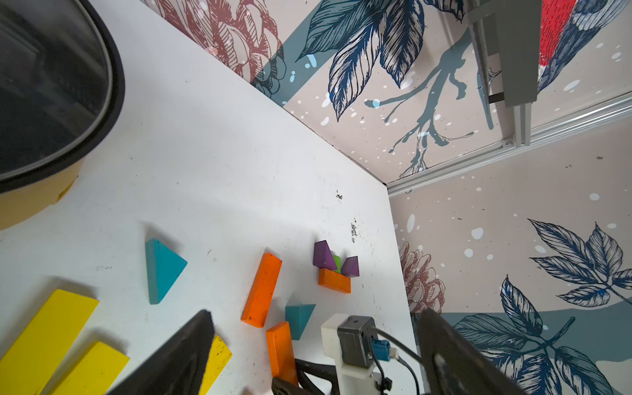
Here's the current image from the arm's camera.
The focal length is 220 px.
How far do I shift left or right to line up with the free orange bar seen at <260, 298>? Answer in cm. Tell me briefly.
It comes to 7.4 cm to the left.
left or right for the teal triangle seen at <297, 313>
Tell me briefly.
That's left.
Report the distance the free orange bar seen at <260, 298> lies ahead of the fingertips along the gripper's heading. Answer in cm. Tell me briefly.
Close to 14.6 cm.
How far in the gripper's pointing direction does the teal triangle seen at <297, 313> lie beyond the fingertips? Answer in cm. Tell me briefly.
About 15.4 cm along the axis.
